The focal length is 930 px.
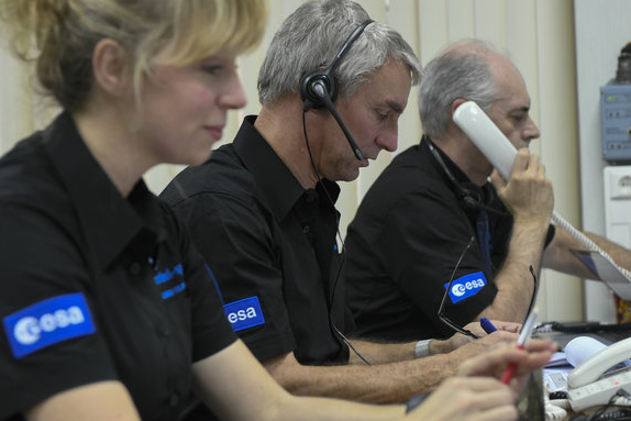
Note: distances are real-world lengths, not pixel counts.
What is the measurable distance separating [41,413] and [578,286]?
7.16 feet

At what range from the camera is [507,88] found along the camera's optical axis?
242 centimetres

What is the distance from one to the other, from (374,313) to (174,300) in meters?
1.05

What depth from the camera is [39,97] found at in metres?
1.15

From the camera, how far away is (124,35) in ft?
3.46

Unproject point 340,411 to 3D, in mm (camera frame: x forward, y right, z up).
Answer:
(1246, 33, -267)

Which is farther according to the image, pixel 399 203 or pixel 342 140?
pixel 399 203

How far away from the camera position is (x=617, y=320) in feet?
8.58

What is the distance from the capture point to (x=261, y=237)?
156cm

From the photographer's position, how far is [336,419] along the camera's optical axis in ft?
4.07

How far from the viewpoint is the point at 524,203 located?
227 cm

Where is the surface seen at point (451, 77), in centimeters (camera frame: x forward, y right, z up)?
(242, 35, 35)

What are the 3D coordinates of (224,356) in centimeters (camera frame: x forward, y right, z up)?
(127, -12, -20)

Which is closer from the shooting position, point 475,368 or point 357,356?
point 475,368

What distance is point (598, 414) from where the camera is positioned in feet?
4.30

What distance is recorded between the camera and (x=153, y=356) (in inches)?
42.5

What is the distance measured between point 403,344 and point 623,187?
1021 millimetres

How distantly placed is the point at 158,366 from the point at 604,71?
6.68 ft

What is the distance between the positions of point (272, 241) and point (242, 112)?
1.39 meters

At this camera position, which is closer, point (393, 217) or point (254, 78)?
point (393, 217)

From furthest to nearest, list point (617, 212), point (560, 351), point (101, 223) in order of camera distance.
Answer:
point (617, 212) → point (560, 351) → point (101, 223)

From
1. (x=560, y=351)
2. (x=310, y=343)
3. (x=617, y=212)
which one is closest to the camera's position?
(x=310, y=343)

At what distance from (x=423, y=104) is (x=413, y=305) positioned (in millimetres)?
582
